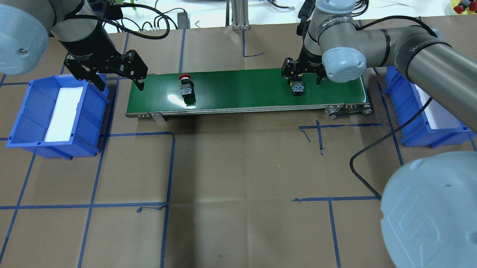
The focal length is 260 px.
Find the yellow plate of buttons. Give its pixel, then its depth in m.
(460, 7), 1.125 m
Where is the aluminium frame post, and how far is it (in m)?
(240, 11), 0.987 m
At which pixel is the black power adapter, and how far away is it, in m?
(183, 22), 1.209 m
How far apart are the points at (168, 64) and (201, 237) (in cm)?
65.9
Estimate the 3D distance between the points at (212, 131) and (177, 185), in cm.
21.3
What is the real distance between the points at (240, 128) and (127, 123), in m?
0.400
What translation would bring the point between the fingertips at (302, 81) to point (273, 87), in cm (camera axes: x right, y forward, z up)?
-8.5, 4.9, -1.0
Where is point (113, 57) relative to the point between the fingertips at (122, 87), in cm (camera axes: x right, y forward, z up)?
2.7, -10.0, 3.9
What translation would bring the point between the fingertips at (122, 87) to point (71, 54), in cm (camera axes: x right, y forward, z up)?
-2.9, -13.7, 3.3
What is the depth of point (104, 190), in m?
0.829
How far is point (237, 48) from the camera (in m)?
1.034
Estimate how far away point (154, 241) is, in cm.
75.3
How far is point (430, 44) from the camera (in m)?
0.439
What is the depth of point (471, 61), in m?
0.379
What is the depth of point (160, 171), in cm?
84.0
